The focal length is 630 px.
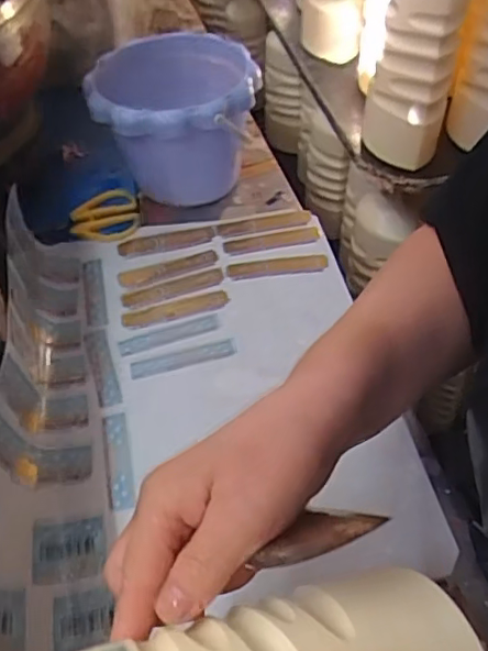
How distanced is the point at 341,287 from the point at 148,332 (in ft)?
0.58

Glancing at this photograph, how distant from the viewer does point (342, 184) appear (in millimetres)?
955

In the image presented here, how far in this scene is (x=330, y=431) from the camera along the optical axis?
0.920 feet

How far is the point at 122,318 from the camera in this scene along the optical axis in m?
0.57

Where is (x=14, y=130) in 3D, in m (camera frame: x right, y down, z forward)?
(-0.201, -0.169, 0.609)

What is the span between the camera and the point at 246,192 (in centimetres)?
68.8

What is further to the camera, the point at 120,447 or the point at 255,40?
the point at 255,40

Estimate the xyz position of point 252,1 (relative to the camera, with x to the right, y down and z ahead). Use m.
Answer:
(0.020, -0.593, 1.270)

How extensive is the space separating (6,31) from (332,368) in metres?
0.42

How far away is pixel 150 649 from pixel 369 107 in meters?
0.58

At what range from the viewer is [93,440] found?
48.4 centimetres

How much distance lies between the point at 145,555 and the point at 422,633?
12.4cm

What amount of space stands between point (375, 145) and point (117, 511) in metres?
0.44

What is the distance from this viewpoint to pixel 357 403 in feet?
0.99

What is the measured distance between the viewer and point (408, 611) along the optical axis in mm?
264

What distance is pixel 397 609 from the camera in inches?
10.48

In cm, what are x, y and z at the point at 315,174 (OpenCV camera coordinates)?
(10.9, -22.1, 97.6)

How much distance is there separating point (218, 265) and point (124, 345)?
12.4 cm

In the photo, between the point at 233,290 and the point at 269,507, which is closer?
the point at 269,507

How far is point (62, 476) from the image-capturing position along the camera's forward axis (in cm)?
46.3

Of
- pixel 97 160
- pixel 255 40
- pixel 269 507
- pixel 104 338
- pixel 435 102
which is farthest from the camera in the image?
pixel 255 40

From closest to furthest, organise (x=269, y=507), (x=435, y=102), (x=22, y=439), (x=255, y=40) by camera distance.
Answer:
(x=269, y=507) < (x=22, y=439) < (x=435, y=102) < (x=255, y=40)

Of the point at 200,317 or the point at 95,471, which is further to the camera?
the point at 200,317
